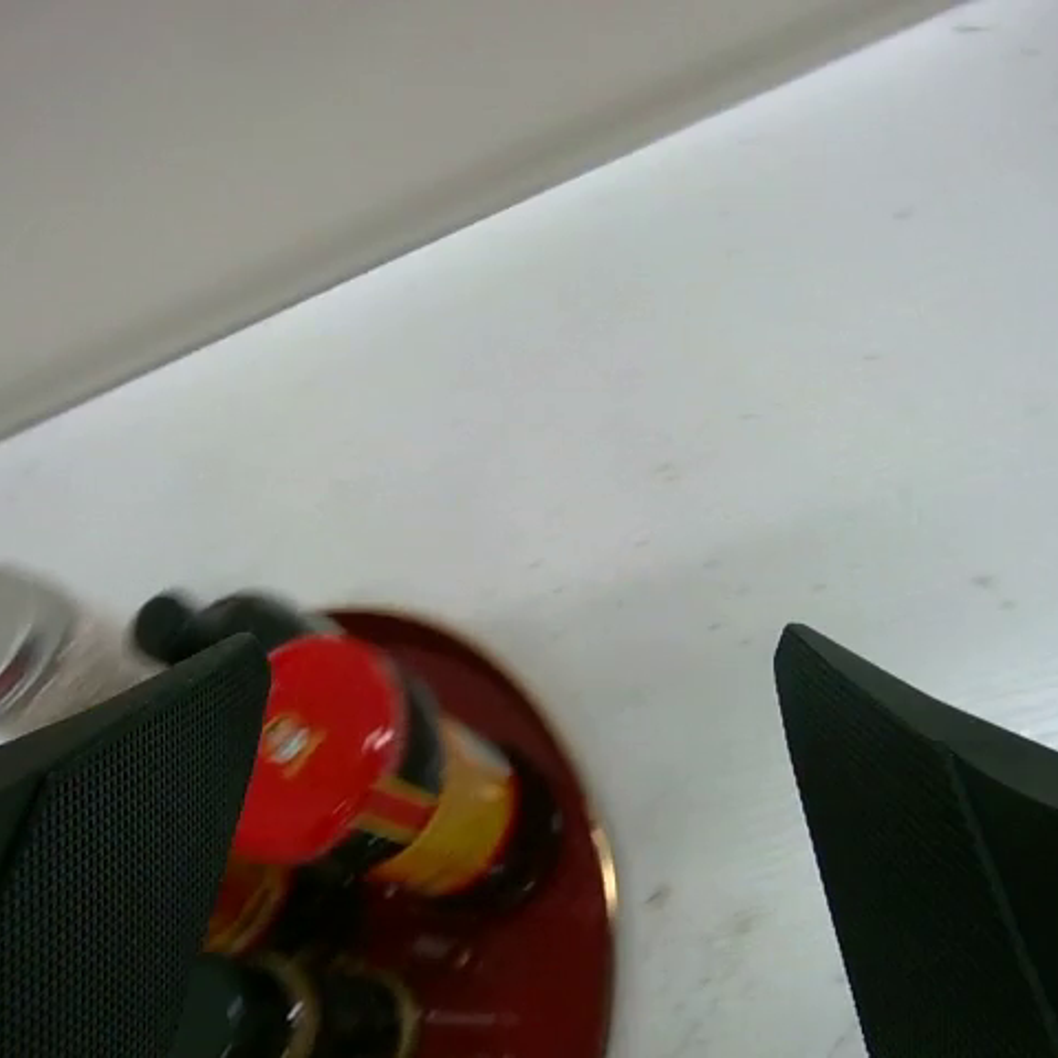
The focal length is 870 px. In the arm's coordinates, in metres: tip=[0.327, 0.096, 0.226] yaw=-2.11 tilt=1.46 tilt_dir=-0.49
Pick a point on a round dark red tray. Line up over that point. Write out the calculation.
Round dark red tray: pixel (512, 981)
Going straight down, the gripper lands at: (777, 880)
Gap right in the picture ≈ -0.102 m
Gap up in the picture ≈ -0.027 m
Picture right, in the arm's axes = (cos(yaw), sin(yaw)) = (cos(-2.11), sin(-2.11)) = (-0.513, -0.858)
Picture up, in the arm's axes = (-sin(yaw), cos(yaw)) = (0.858, -0.513)
Move = gap right × picture right + gap up × picture up = -0.102 × (-0.513, -0.858) + (-0.027) × (0.858, -0.513) = (0.029, 0.101) m
Goal = tip + move = (0.327, 0.096) + (0.029, 0.101) = (0.356, 0.197) m
Length of the move = √(0.029² + 0.101²) = 0.105 m
Lined up already (within 0.02 m)? 0.105 ≥ 0.02, so no
